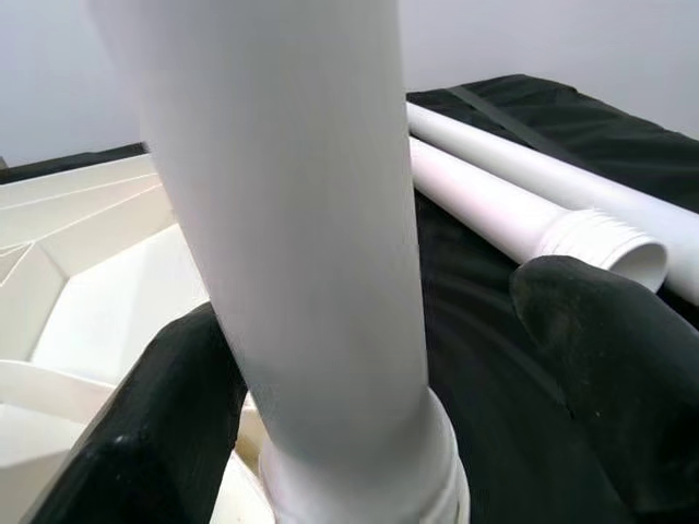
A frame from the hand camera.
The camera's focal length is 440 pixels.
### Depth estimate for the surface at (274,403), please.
The distance from the camera to the surface at (274,403) is 7.7 centimetres.

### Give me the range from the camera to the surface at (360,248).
The distance from the camera to the surface at (360,248) is 6.1 centimetres.

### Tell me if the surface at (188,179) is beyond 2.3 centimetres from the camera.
Yes.

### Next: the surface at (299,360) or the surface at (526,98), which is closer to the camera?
Of the surface at (299,360) and the surface at (526,98), the lower depth value goes to the surface at (299,360).

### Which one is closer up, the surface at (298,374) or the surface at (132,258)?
Looking at the surface at (298,374) and the surface at (132,258), the camera sits closer to the surface at (298,374).

